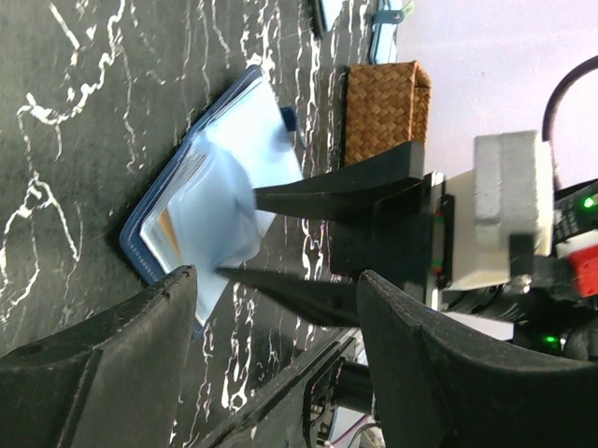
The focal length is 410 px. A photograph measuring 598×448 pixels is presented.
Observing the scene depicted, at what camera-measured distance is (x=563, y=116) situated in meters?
0.685

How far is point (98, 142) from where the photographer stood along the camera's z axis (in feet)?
0.574

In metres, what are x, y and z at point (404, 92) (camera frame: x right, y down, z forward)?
(0.119, -0.149, 0.464)

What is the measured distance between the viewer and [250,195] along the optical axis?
0.902 ft

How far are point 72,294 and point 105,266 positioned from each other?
0.065 feet

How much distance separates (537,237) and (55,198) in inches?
7.33

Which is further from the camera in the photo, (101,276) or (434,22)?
(434,22)

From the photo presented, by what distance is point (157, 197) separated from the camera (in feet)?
0.648

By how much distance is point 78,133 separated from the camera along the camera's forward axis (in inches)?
6.51

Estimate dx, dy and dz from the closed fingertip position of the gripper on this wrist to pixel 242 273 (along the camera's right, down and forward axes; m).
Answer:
(-0.025, 0.011, 0.091)

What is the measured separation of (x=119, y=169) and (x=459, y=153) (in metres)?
0.681

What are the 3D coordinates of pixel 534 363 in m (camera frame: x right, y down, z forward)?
(0.036, 0.021, 0.062)

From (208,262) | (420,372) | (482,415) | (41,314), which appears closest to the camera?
(482,415)

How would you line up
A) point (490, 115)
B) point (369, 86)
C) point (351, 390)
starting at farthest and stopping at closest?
point (490, 115) → point (351, 390) → point (369, 86)

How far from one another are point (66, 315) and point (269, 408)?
0.266 metres

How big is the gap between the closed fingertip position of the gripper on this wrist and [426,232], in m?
0.095

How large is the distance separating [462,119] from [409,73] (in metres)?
0.329

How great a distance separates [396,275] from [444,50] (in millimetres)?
666

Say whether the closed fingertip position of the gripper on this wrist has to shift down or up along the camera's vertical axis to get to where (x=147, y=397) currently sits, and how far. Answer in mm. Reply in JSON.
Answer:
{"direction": "down", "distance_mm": 22}

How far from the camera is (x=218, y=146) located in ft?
0.798

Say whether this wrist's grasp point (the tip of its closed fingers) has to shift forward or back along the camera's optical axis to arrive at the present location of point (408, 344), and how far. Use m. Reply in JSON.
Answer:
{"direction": "back", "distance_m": 0.059}

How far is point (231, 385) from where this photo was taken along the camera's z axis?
308 mm

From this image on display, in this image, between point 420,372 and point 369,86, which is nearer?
point 420,372

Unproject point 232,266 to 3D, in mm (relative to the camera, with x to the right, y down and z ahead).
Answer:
(-44, 28, 265)

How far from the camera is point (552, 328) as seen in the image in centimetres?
26.1

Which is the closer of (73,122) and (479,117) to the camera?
(73,122)

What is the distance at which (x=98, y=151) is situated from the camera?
176 mm
